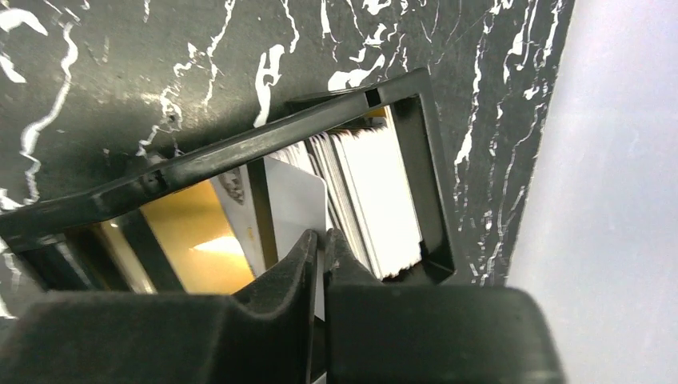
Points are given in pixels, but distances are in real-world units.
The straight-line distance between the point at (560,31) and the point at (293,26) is 0.29 m.
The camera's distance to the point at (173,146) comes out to 0.18 m.
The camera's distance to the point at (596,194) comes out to 0.34 m.
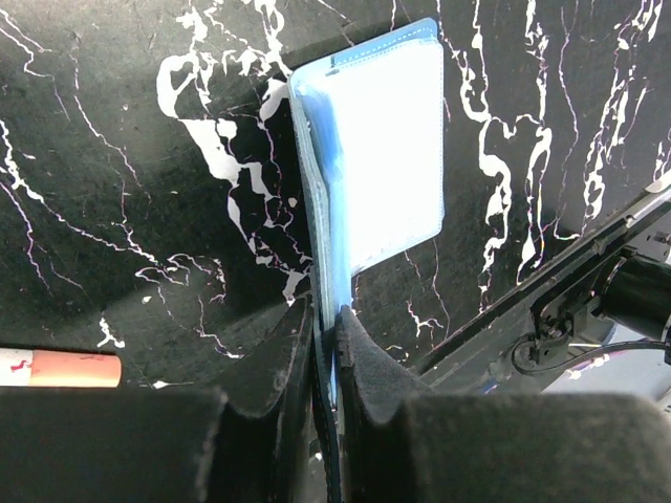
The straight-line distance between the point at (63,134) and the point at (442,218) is 0.19 m.
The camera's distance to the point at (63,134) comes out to 0.14 m.
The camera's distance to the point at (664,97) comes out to 0.35 m.
